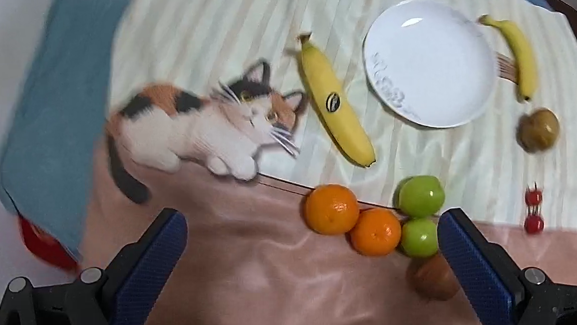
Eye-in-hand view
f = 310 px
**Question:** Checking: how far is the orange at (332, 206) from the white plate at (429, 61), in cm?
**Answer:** Estimated: 23.4 centimeters.

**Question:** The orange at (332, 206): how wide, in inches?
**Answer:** Around 2.5 inches, I'd say.

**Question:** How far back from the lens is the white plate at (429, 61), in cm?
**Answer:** Around 39.5 centimeters.

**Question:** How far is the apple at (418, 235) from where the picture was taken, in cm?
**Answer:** Looks like 33.7 centimeters.

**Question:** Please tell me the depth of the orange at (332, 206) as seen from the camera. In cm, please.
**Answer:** Roughly 33.8 centimeters.

